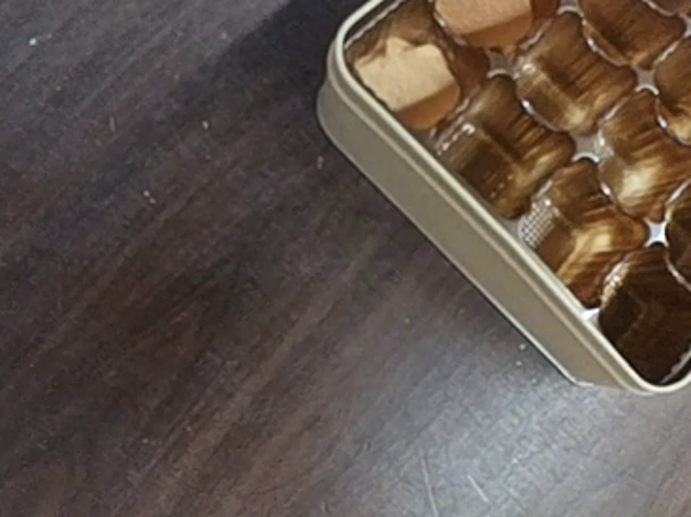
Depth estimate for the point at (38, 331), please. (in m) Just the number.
0.24

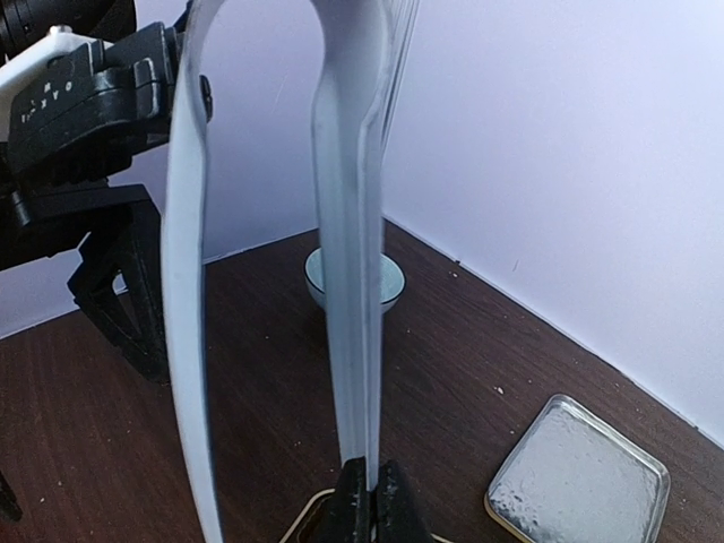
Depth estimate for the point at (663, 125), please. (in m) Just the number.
0.35

